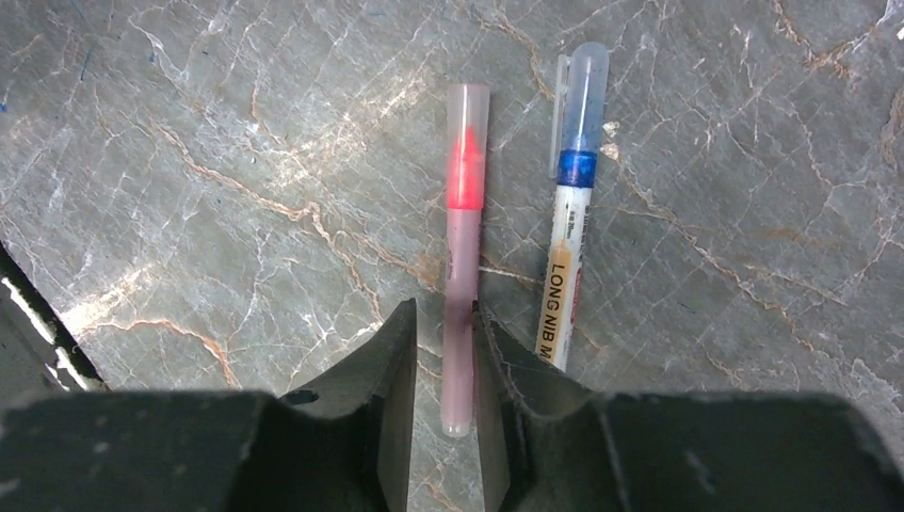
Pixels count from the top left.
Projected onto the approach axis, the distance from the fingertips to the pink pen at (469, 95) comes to 2 inches.
